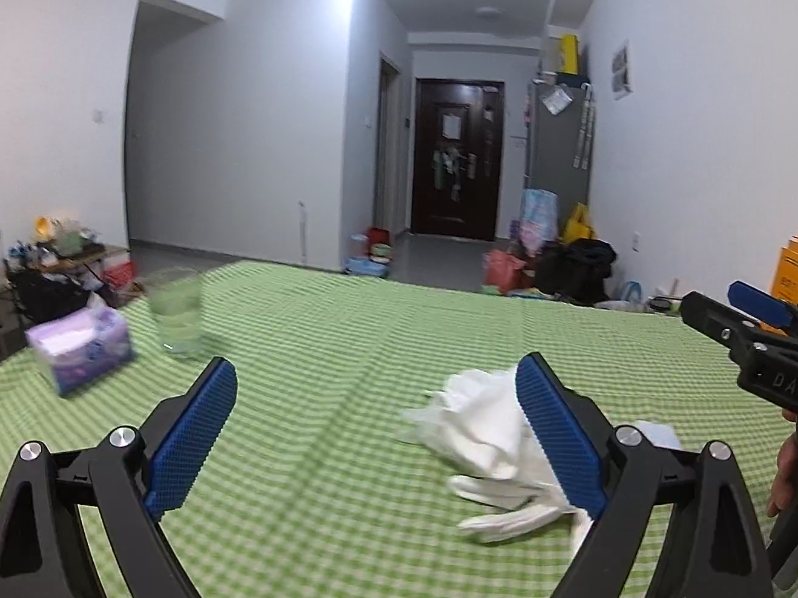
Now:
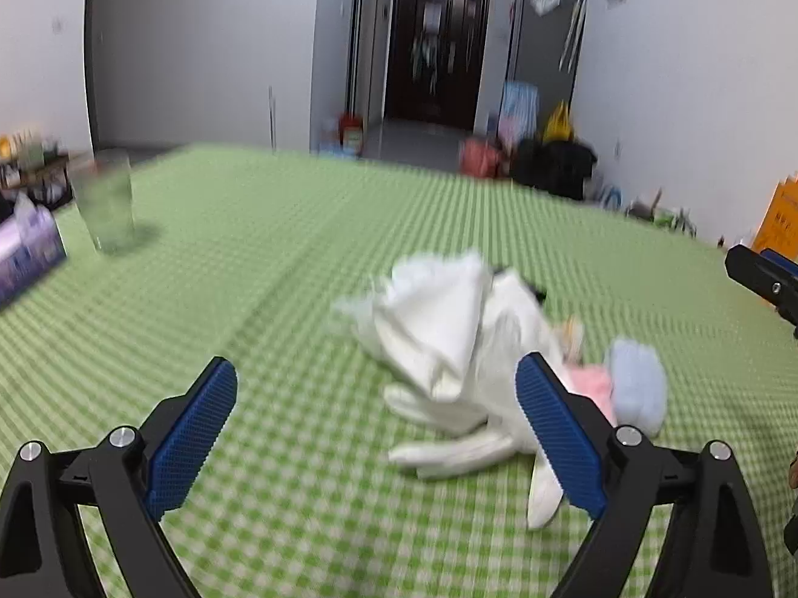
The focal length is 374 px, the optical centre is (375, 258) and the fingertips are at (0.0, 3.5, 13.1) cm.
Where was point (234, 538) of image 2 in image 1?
[331, 597]
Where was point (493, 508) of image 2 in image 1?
[543, 561]
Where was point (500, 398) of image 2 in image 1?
[545, 477]
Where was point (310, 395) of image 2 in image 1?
[387, 486]
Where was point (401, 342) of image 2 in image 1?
[464, 440]
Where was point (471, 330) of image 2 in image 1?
[520, 425]
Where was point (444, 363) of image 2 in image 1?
[500, 453]
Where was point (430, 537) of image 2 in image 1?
[494, 586]
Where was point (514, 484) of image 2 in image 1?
[558, 542]
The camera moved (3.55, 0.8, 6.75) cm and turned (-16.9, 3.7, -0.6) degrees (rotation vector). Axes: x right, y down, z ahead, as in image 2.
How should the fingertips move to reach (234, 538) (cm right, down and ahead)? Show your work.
In image 1: (331, 597)
Lens distortion: too large to triangulate
Depth by eye ~ 15.2 cm
Right of the camera ~ -7.8 cm
Down from the camera ~ 15.6 cm
From the fingertips = (right, down, depth) - fingertips = (-7.8, 15.6, 15.2) - (0.0, 3.5, 13.1) = (-7.8, 12.1, 2.1) cm
Between the fingers? no
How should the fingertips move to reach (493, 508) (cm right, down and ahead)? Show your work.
In image 1: (543, 561)
Lens distortion: too large to triangulate
Depth by eye ~ 18.1 cm
Right of the camera ~ 7.2 cm
Down from the camera ~ 15.2 cm
From the fingertips = (right, down, depth) - fingertips = (7.2, 15.2, 18.1) - (0.0, 3.5, 13.1) = (7.2, 11.7, 5.0) cm
Between the fingers? no
